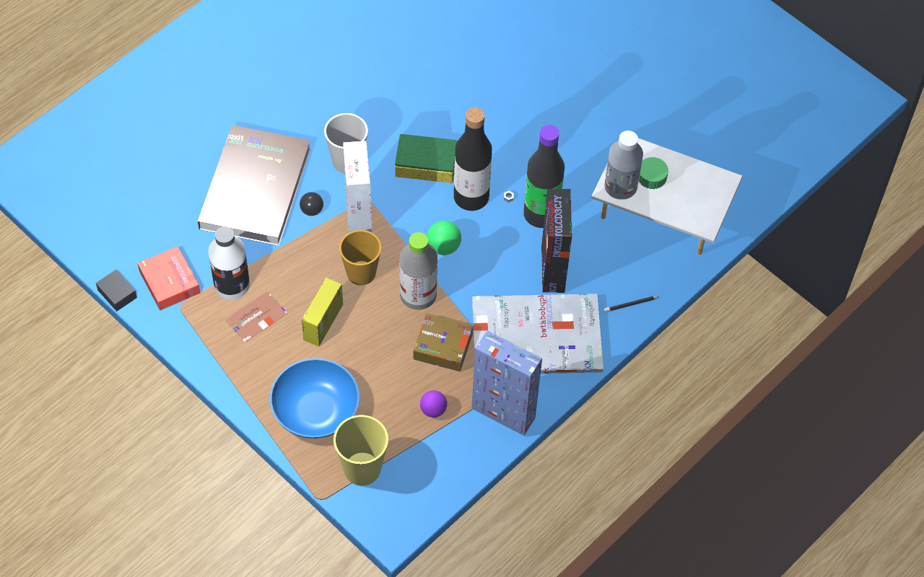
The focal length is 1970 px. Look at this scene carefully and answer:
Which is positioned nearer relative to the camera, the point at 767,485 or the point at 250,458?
the point at 767,485

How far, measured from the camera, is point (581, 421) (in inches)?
155.57

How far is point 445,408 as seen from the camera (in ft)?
10.09

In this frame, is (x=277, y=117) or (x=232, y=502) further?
(x=232, y=502)

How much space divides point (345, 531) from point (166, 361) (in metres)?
0.41

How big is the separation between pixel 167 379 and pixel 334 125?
2.976ft

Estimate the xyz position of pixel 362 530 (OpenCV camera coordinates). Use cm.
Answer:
(-15.1, 36.8, 299.6)

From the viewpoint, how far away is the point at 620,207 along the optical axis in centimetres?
323.0

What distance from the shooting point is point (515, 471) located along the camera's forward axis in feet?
12.77

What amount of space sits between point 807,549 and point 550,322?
0.94 metres

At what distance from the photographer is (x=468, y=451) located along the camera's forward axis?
10.068 feet

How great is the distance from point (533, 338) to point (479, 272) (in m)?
0.16

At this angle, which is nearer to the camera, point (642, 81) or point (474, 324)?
point (474, 324)

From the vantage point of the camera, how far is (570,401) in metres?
3.12

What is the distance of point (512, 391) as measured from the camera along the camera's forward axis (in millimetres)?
2983

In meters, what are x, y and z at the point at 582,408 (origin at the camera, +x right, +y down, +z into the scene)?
(0.242, 0.242, 3.967)

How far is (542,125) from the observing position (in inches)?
133.66
